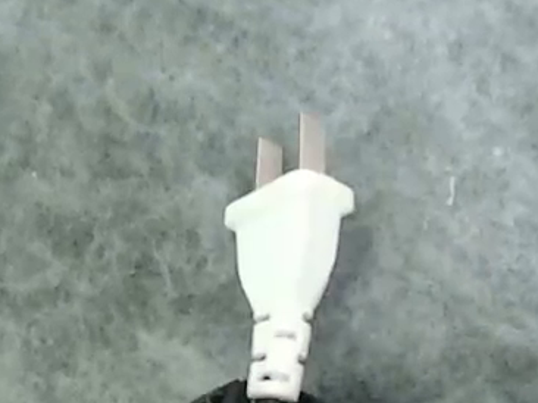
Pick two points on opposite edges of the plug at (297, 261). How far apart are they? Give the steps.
Real size ~ 1.9 cm
Endpoints: (237, 244), (332, 272)
Size in pixels = sqrt((332 - 237)**2 + (272 - 244)**2) = 99 px
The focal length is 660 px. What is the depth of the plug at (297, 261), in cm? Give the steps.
Depth = focal length * real size / size in pixels = 660 * 1.9 / 99 = 12.7 cm
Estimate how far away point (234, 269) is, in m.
0.14
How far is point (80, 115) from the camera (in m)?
0.14
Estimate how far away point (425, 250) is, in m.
0.14
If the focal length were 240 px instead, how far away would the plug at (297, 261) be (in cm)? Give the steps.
Depth = focal length * real size / size in pixels = 240 * 1.9 / 99 = 4.6 cm
